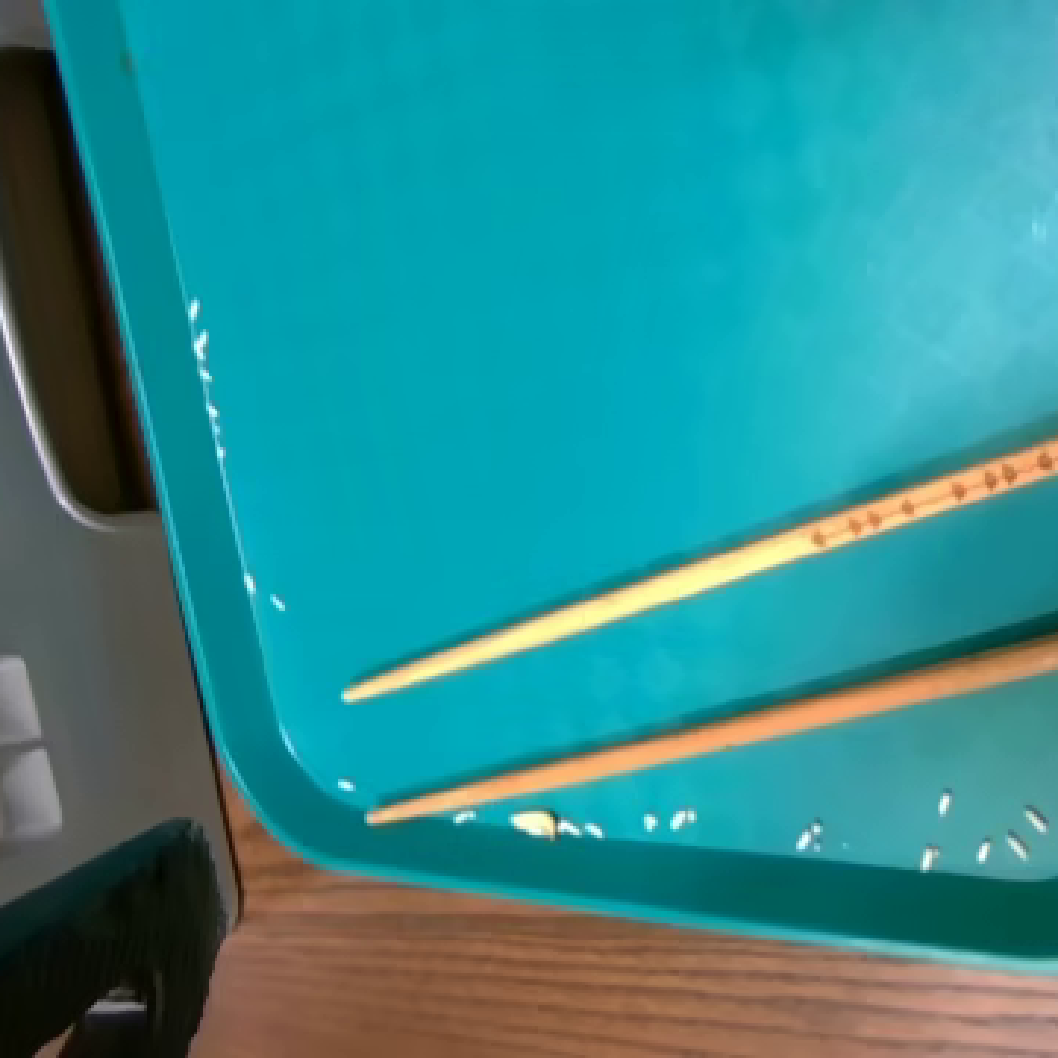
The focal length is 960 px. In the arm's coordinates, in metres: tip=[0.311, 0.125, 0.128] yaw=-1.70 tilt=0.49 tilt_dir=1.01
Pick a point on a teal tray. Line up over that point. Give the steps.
Teal tray: pixel (624, 274)
Spot straight below the gripper: (933, 561)
Offset right in the image ≈ -0.079 m
Offset up in the image ≈ 0.061 m
Image right, in the arm's axes = (cos(yaw), sin(yaw)) = (cos(-1.70), sin(-1.70)) = (-0.129, -0.992)
Image up, in the arm's axes = (-sin(yaw), cos(yaw)) = (0.992, -0.129)
Move = offset right × image right + offset up × image up = -0.079 × (-0.129, -0.992) + 0.061 × (0.992, -0.129) = (0.071, 0.070) m
Target = tip + move = (0.311, 0.125) + (0.071, 0.070) = (0.382, 0.195) m
Length of the move = √(0.071² + 0.070²) = 0.100 m
Lined up already (within 0.02 m)? 0.100 ≥ 0.02, so no
